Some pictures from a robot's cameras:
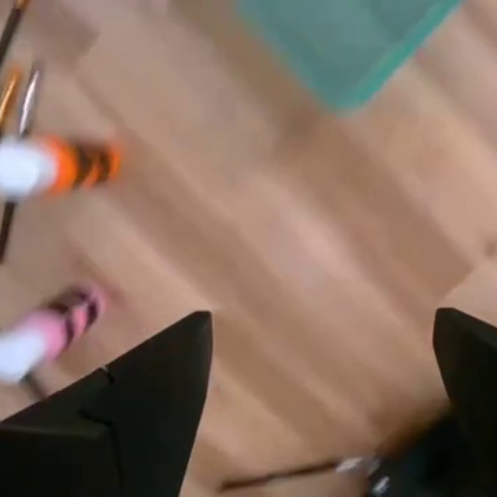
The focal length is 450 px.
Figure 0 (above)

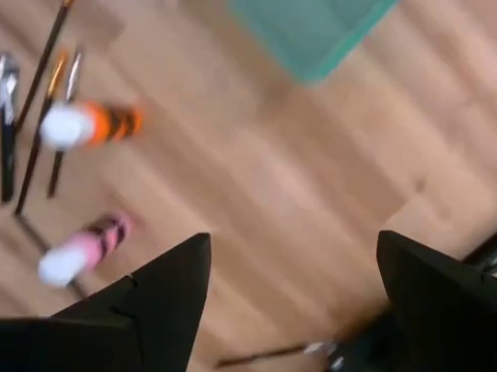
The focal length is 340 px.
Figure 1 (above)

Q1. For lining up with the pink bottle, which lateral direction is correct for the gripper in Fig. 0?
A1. left

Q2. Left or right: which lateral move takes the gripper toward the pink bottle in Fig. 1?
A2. left

